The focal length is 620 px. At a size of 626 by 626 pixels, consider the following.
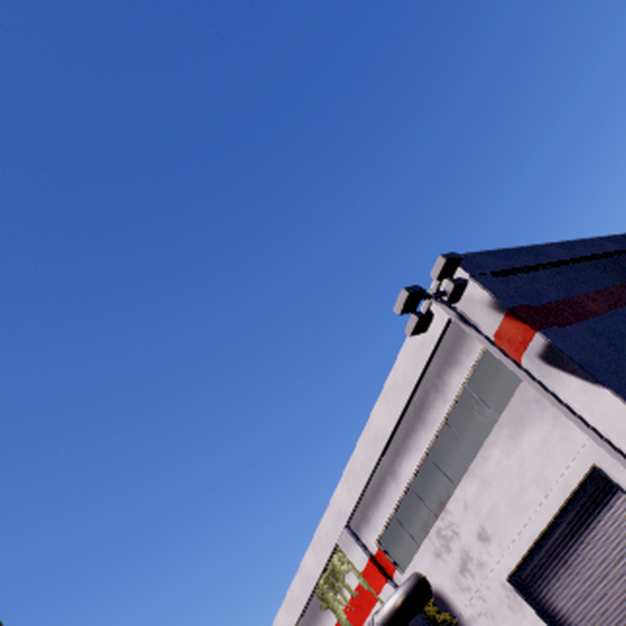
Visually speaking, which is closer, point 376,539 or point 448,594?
point 448,594

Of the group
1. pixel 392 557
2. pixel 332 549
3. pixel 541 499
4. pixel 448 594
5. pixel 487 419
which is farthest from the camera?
pixel 332 549

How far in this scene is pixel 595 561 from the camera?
15205 millimetres

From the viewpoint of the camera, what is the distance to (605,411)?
1392cm

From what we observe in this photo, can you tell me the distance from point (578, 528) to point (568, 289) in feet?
23.6

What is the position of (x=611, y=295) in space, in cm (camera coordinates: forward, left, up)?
(1915, -992, 56)

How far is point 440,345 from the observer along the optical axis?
58.8ft

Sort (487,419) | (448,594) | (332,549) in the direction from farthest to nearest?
1. (332,549)
2. (448,594)
3. (487,419)

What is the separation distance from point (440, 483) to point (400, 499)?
6.54 feet

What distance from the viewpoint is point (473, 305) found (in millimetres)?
16525

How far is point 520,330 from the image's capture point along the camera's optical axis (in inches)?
609

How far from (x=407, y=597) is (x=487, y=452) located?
6.07 metres

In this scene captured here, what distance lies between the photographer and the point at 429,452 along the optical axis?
19.1m

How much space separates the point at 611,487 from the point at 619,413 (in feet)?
7.39

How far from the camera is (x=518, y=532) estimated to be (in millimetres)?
16668

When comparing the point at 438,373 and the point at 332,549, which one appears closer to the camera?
the point at 438,373

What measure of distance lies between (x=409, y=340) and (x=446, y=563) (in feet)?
23.7

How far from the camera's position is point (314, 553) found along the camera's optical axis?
24.0 m

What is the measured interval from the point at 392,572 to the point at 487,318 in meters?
10.2

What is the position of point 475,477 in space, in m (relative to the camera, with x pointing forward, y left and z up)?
(17.60, -4.90, -4.87)

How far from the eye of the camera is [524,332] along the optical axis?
15388mm

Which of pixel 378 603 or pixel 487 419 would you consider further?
pixel 378 603

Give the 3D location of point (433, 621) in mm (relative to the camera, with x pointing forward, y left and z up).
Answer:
(19672, -4053, -10098)
